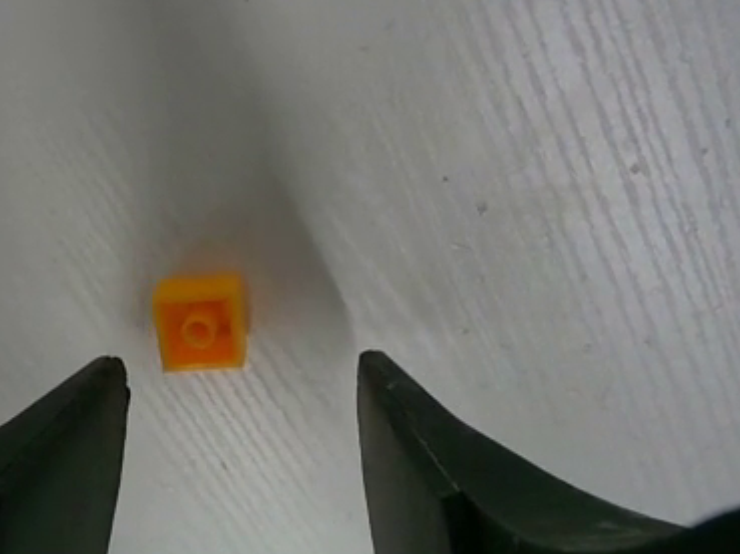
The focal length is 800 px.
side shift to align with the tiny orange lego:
Left: 7 mm
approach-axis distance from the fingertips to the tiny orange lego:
6 mm
